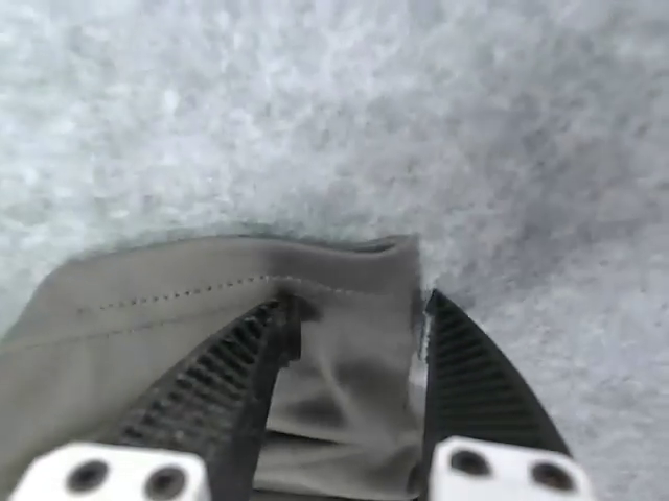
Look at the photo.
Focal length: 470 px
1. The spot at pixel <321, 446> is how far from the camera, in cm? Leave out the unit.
14.1
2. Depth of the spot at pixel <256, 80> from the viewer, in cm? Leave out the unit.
9.1
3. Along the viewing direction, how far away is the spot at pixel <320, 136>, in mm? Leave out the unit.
97
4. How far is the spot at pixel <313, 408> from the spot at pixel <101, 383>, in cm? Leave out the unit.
5.8
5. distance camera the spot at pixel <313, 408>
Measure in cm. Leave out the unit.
13.4
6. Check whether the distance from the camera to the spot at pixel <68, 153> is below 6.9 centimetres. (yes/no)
No.
